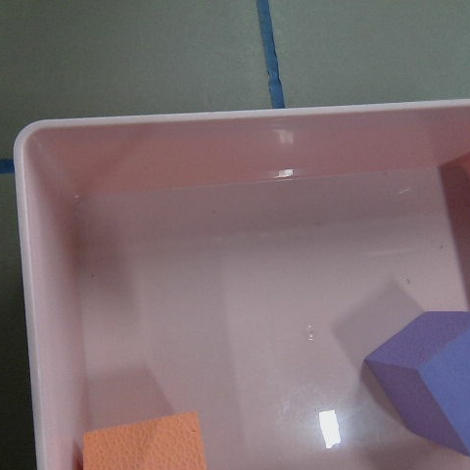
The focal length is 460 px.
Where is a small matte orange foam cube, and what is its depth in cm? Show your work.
Location: (165, 443)
Edges: (84, 441), (202, 441)
Apparent span = 202 - 84 = 118 px
Actual span ≈ 6.1 cm
Depth = focal length × actual span / apparent span = 460 × 6.1 / 118 = 23.8 cm
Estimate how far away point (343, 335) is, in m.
0.323
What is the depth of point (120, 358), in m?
0.297
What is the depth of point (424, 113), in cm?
25.2
